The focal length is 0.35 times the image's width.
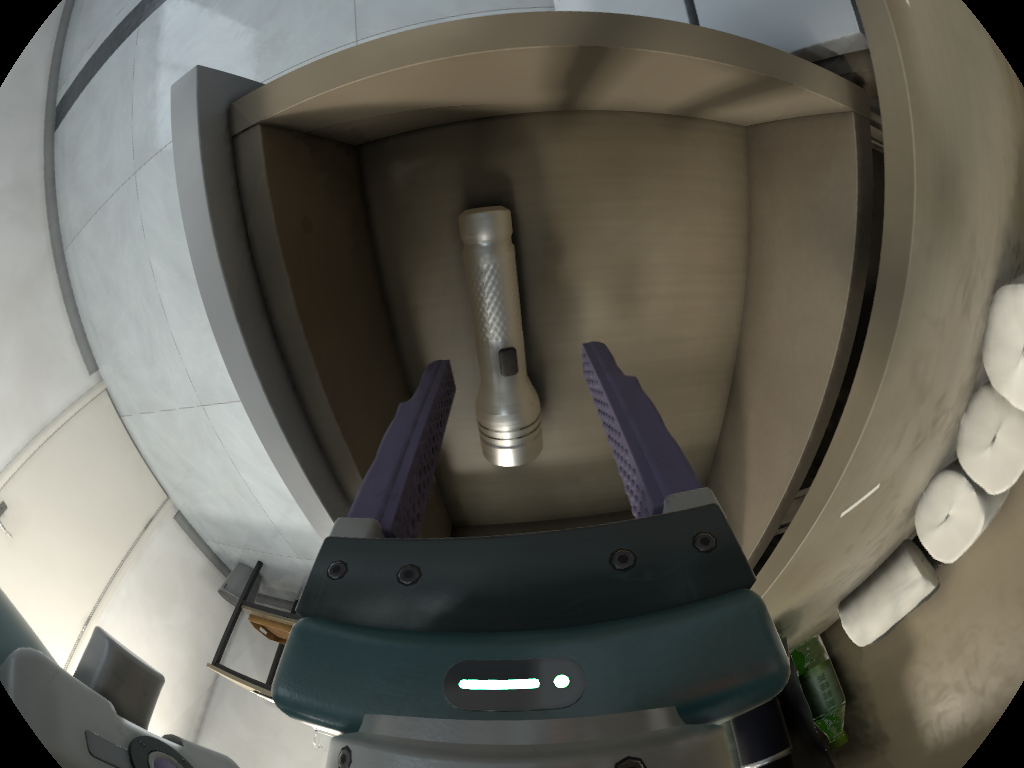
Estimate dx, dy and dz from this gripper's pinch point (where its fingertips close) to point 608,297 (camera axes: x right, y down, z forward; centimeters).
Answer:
(6.1, -4.9, 5.7)

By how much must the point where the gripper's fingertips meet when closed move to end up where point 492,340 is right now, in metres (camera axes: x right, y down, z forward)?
(-0.014, -0.017, 0.038)

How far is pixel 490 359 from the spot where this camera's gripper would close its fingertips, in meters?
0.046

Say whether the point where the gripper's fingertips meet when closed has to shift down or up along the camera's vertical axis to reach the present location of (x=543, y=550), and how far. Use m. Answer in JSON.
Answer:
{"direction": "down", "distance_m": 0.037}

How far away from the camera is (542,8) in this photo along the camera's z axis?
20.62 inches

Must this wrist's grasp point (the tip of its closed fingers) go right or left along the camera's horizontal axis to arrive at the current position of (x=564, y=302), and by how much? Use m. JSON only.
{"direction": "right", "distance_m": 0.032}

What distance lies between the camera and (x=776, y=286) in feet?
0.591

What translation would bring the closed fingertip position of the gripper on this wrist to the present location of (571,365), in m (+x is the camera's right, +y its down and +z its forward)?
(0.040, -0.005, 0.082)

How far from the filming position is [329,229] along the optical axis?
152 mm

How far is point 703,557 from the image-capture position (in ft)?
0.161

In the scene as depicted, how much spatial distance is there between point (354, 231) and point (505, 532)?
0.285 meters

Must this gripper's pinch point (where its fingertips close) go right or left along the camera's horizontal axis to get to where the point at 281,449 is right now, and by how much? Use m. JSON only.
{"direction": "left", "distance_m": 0.107}

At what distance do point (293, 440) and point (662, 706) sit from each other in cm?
16.1

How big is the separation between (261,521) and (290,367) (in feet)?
6.184

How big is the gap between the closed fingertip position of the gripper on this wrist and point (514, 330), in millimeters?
45

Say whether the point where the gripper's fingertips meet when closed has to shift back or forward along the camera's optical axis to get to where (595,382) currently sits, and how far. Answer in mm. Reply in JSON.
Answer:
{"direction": "back", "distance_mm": 34}

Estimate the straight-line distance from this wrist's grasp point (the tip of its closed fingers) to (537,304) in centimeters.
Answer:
7.6

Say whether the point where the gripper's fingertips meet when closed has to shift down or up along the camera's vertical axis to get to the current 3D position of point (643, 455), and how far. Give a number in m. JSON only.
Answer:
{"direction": "down", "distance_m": 0.027}

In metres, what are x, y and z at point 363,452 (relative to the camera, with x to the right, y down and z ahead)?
(-0.079, 0.036, 0.177)

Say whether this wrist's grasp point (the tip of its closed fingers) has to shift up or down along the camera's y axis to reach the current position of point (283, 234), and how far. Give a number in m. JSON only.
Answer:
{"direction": "up", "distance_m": 0.052}
